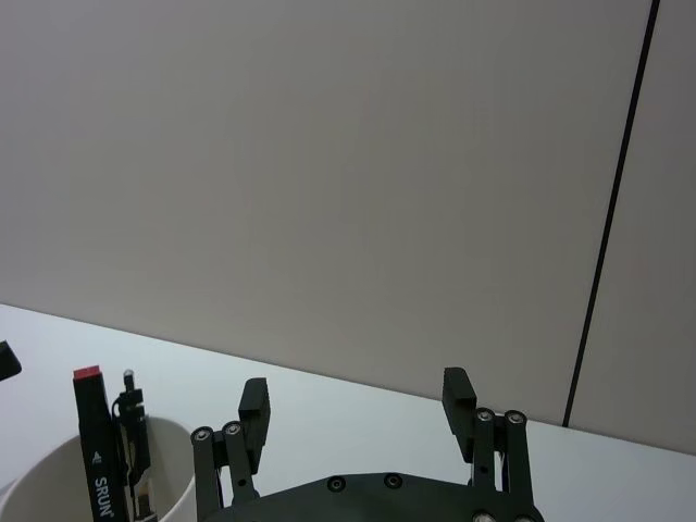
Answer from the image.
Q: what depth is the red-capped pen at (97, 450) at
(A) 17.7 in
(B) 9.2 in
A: B
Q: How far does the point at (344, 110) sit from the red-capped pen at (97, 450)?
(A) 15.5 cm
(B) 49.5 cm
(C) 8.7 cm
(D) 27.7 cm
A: D
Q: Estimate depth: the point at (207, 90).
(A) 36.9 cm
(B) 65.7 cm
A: A
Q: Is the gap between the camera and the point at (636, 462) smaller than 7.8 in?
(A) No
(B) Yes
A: A
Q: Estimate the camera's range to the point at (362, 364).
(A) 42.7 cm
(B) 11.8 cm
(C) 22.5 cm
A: A
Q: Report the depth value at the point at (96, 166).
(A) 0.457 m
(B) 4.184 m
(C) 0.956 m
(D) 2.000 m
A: A
